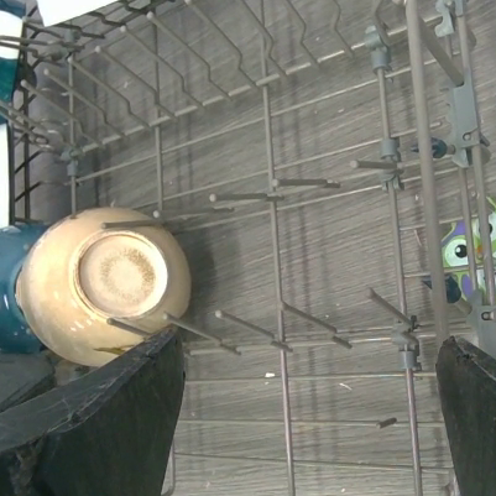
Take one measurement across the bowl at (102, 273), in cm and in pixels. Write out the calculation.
True size ≈ 11.0 cm
Opposite edges: (30, 323), (172, 238)
Size in pixels = √((172 − 30)² + (323 − 238)²) = 165 px
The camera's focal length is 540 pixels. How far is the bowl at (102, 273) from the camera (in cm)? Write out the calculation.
Distance from the camera = focal length × true size / size in pixels = 540 × 11.0 / 165 = 36.0 cm
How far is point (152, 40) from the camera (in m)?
0.493
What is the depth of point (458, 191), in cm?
34.0
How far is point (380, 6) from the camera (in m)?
0.365
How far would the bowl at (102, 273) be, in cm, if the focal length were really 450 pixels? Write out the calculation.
Distance from the camera = focal length × true size / size in pixels = 450 × 11.0 / 165 = 30.0 cm
